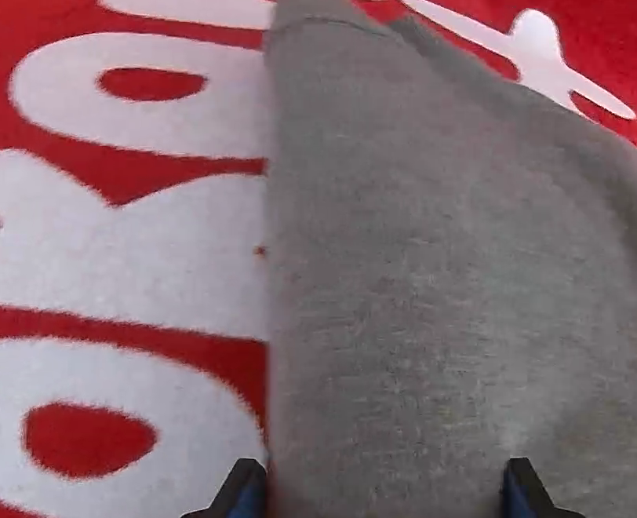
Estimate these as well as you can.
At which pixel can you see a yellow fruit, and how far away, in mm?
I can't see the yellow fruit here.
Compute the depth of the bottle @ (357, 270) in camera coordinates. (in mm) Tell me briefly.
The camera can't see the bottle from here.
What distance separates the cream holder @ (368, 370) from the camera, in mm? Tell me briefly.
I don't see any cream holder in this image.
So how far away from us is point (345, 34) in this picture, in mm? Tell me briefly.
The depth is 153 mm.
